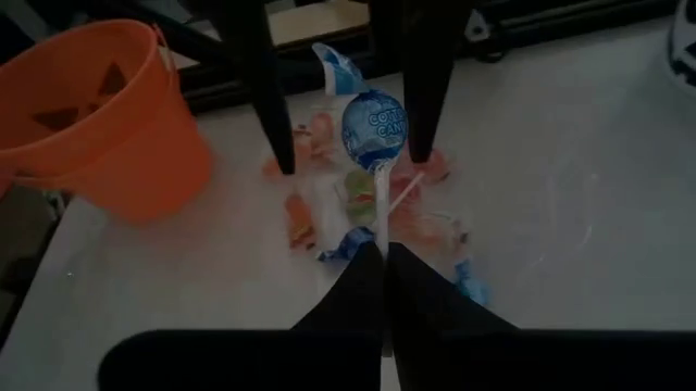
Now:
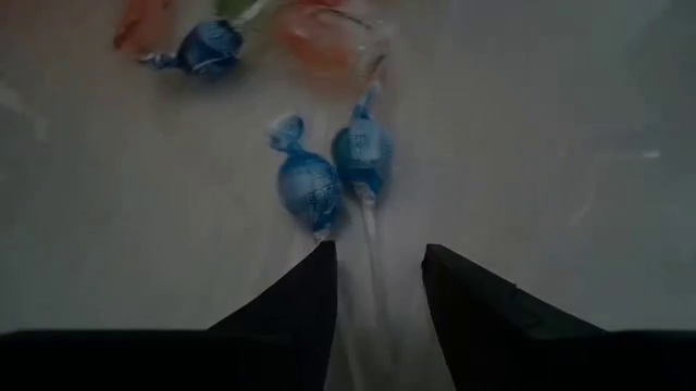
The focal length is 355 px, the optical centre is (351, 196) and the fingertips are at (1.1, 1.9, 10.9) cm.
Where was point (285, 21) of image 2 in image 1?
[401, 223]
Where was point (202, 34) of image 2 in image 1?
[352, 237]
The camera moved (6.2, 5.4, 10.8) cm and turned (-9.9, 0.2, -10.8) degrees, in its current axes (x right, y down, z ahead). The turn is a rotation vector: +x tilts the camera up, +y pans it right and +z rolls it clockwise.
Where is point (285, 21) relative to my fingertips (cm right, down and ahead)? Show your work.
In image 1: (401, 223)
Lens distortion: small
Without the rotation = (401, 223) rotated by (9.9, -0.2, 10.8) degrees = (400, 171)
Parallax in y = 171 - 21 = 150 px
Pixels from centre = 171 - 196 = -25 px
Depth = (focal length * move down - pixels from centre * move ahead) / parallax = (355 * 5.4 - (-25) * 10.8) / 150 = (1917 - (-270)) / 150 = 2187 / 150 = 14.6 cm
Right of the camera = (x - centre x) * depth / focal length = (285 - 351) * 14.6 / 355 = -2.7 cm
Down from the camera = (y - centre y) * depth / focal length = (21 - 196) * 14.6 / 355 = -7.2 cm
Offset = (right, down, depth) - fingertips = (-2.7, -7.2, 14.6) - (1.1, 1.9, 10.9) = (-3.8, -9.1, 3.7) cm
Between the fingers? no
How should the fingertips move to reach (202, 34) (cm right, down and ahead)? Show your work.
In image 1: (352, 237)
Lens distortion: small
Without the rotation = (352, 237) rotated by (9.9, -0.2, 10.8) degrees = (349, 175)
Parallax in x = 349 - 202 = 147 px
Pixels from centre = 349 - 351 = -2 px
Depth = (focal length * move right - pixels from centre * move ahead) / parallax = (355 * 6.2 - (-2) * 10.8) / 147 = (2201 - (-21.6)) / 147 = 2222.6 / 147 = 15.1 cm
Right of the camera = (x - centre x) * depth / focal length = (202 - 351) * 15.1 / 355 = -6.3 cm
Down from the camera = (y - centre y) * depth / focal length = (34 - 196) * 15.1 / 355 = -6.9 cm
Offset = (right, down, depth) - fingertips = (-6.3, -6.9, 15.1) - (1.1, 1.9, 10.9) = (-7.4, -8.8, 4.2) cm
Between the fingers? no
